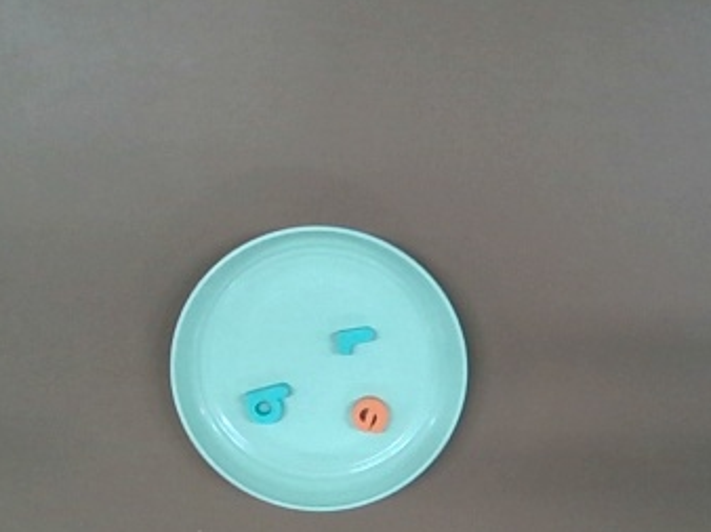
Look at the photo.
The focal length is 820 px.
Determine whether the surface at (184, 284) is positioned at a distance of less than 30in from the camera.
Yep
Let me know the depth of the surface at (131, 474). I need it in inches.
23.0in
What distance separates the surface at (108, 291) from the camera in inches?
22.2in
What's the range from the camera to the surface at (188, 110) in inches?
21.6in
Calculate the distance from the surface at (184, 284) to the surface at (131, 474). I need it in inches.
5.8in
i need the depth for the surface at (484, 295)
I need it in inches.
22.1in
